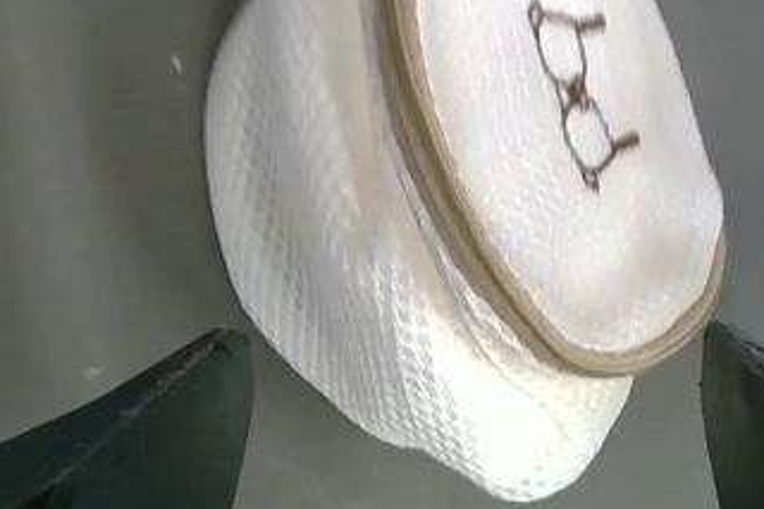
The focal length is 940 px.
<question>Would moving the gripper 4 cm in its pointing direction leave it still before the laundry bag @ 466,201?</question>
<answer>yes</answer>
